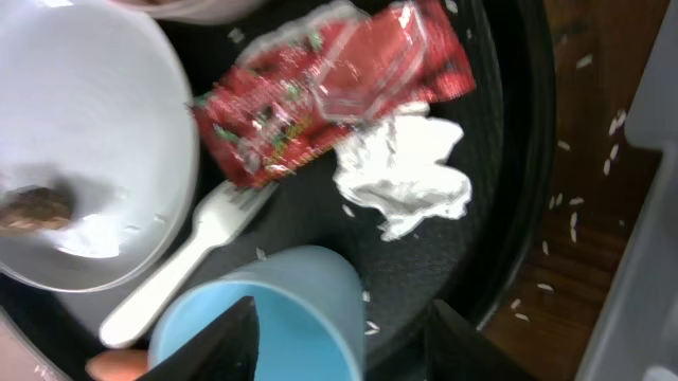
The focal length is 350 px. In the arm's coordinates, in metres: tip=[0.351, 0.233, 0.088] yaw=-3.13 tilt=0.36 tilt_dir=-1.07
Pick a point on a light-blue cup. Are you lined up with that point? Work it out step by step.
Light-blue cup: at (302, 285)
Where the gripper would land: (367, 235)
Gap right in the image ≈ -0.016 m
Gap up in the image ≈ -0.001 m
Image right, in the arm's axes = (cos(yaw), sin(yaw)) = (cos(-3.13), sin(-3.13)) = (-1.000, -0.012)
Image up, in the arm's axes = (-sin(yaw), cos(yaw)) = (0.012, -1.000)
Move = gap right · image right + gap up · image up = -0.016 · (-1.000, -0.012) + (-0.001) · (0.012, -1.000) = (0.016, 0.001) m
New position = tip + move = (0.351, 0.233) + (0.016, 0.001) = (0.367, 0.234) m
Distance to move = √(0.016² + 0.001²) = 0.016 m
Lined up (within 0.02 m)? 0.016 < 0.02, so yes
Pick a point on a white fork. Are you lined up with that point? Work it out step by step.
White fork: at (229, 206)
Where the gripper would land: (367, 235)
Gap right in the image ≈ -0.077 m
Gap up in the image ≈ 0.014 m
Image right, in the arm's axes = (cos(yaw), sin(yaw)) = (cos(-3.13), sin(-3.13)) = (-1.000, -0.012)
Image up, in the arm's axes = (-sin(yaw), cos(yaw)) = (0.012, -1.000)
Move = gap right · image right + gap up · image up = -0.077 · (-1.000, -0.012) + 0.014 · (0.012, -1.000) = (0.077, -0.013) m
New position = tip + move = (0.351, 0.233) + (0.077, -0.013) = (0.428, 0.220) m
Distance to move = √(0.077² + (-0.013)²) = 0.078 m
Lined up (within 0.02 m)? 0.078 ≥ 0.02, so no
